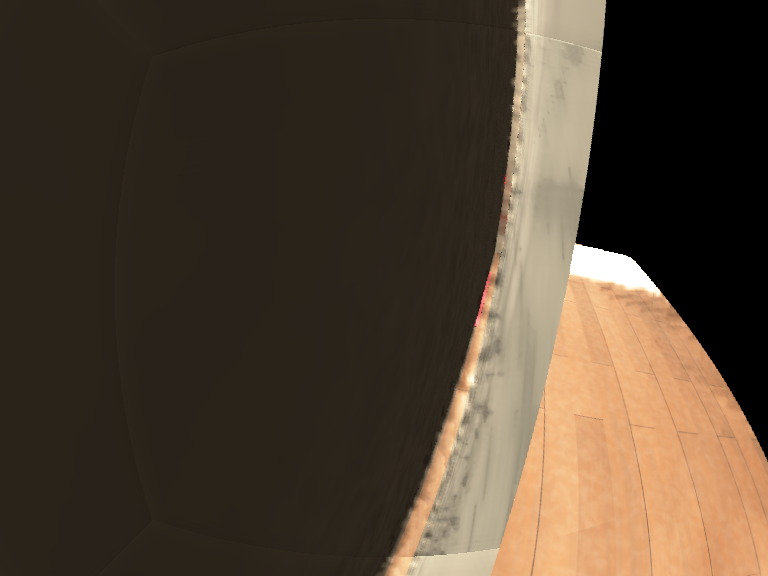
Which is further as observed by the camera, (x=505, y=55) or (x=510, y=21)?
(x=510, y=21)

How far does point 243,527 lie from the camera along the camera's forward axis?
10.6 centimetres

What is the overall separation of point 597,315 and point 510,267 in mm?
2397

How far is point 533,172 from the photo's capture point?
0.06 m

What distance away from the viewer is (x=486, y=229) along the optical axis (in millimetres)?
1166

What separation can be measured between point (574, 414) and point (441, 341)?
1.07 m

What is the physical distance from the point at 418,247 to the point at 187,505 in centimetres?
23.8

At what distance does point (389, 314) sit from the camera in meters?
0.24

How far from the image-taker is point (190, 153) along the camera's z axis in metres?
0.06

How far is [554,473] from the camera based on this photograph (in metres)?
0.97

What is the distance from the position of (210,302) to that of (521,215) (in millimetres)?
89

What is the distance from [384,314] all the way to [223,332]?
14.5cm

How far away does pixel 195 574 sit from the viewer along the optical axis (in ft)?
0.26

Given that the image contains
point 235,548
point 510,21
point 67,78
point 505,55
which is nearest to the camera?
point 67,78

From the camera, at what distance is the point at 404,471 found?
20.12 inches

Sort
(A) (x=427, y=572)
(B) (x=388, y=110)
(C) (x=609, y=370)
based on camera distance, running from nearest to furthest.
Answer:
(A) (x=427, y=572)
(B) (x=388, y=110)
(C) (x=609, y=370)

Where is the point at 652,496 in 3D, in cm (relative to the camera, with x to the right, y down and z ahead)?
(96.1, 74.6, 79.5)

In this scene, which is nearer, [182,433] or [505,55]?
[182,433]

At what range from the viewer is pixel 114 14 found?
0.111ft

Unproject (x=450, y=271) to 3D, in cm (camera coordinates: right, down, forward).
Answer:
(9.4, -2.3, 48.0)

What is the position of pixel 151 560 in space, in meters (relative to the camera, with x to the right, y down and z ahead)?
(-0.068, 0.080, 0.061)

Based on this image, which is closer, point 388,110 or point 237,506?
point 237,506

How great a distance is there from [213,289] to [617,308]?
8.952 feet
